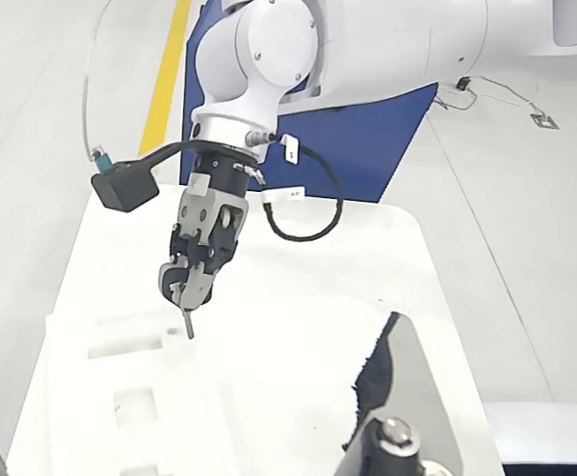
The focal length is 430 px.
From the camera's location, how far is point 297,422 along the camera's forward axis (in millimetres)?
528

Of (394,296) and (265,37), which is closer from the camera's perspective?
(265,37)

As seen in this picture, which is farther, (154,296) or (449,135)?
(449,135)

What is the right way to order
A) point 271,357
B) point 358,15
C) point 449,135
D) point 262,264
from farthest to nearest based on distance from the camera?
point 449,135 → point 262,264 → point 271,357 → point 358,15

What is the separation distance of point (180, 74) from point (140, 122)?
494 millimetres

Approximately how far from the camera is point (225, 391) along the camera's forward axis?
0.531 m

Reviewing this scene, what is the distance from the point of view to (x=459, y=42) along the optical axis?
448 millimetres

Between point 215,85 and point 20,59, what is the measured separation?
7.744ft

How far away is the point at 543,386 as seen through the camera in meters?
1.446

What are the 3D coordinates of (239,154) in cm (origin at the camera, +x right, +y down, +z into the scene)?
(-4.3, -7.4, 38.9)

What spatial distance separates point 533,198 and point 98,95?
203.2 cm

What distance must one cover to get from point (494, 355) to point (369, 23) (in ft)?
4.367

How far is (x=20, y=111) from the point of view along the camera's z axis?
1.807 m

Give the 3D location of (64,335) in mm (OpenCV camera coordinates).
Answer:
(-283, 122, 486)

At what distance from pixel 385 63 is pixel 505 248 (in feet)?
5.325

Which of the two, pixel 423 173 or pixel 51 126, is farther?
pixel 423 173

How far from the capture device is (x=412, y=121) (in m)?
0.810

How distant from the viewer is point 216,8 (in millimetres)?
837

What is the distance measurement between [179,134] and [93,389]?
1.622 meters

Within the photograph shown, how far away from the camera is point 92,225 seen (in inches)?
26.57

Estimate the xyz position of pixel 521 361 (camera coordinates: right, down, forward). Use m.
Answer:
(0.723, 0.391, 1.490)

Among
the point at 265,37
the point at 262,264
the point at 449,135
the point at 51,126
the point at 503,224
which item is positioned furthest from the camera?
the point at 449,135

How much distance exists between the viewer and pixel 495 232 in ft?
6.308
